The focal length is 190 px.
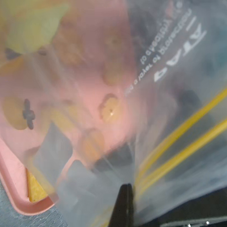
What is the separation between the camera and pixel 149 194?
0.305 ft

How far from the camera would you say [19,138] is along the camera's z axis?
0.221 metres

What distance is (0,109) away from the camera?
20.7cm

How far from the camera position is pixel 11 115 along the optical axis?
0.214 meters

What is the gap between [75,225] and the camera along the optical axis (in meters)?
0.150

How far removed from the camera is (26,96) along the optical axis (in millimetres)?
217

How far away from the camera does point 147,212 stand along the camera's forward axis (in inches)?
3.09

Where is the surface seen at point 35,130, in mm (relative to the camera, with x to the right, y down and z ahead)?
(-87, 16, 225)

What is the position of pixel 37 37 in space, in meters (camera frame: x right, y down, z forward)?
(-0.082, -0.079, 0.204)

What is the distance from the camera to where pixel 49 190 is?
0.707 feet

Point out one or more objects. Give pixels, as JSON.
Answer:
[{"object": "clear bag", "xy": [109, 73]}]
